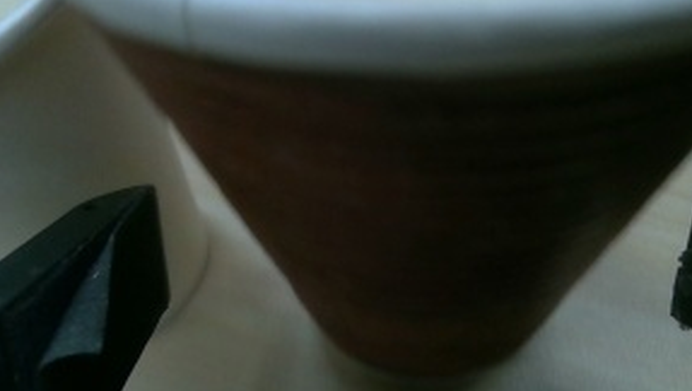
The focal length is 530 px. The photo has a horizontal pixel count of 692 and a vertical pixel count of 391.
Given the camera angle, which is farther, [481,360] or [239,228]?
[239,228]

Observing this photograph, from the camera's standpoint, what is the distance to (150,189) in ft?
0.29

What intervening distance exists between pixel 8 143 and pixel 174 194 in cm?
3.8

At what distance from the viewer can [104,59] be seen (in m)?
0.09

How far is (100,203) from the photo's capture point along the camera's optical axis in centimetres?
8.0

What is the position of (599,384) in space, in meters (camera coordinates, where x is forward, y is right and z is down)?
(0.120, 0.058, 0.043)

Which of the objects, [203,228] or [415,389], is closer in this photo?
[415,389]

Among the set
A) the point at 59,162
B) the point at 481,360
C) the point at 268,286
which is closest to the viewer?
the point at 59,162

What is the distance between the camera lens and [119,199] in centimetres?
8.1

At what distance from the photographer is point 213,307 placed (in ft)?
0.46

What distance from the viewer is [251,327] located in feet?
0.45

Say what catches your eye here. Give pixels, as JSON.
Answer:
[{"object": "brown cup", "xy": [440, 213]}]

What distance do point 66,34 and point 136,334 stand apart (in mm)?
45

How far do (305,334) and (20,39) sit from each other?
0.301ft

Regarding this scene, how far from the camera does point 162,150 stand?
0.328 ft

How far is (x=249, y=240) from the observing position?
0.15 m

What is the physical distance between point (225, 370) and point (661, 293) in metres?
0.11

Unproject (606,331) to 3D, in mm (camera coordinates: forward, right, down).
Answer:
(126, 63, 33)
